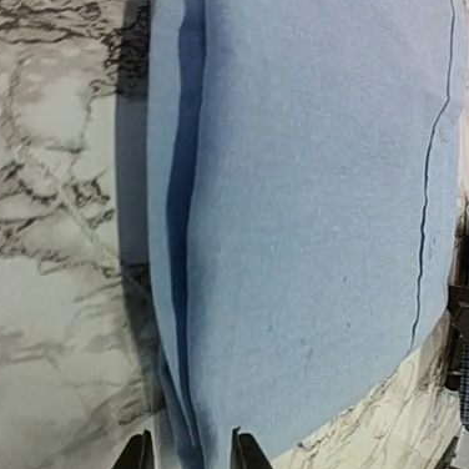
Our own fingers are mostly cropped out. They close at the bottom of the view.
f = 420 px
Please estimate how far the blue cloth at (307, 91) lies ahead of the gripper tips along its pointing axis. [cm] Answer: 5.8 cm along the approach axis.
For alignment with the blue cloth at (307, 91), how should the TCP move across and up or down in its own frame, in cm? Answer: It's 3.3 cm right and 7.7 cm up in the gripper's frame.
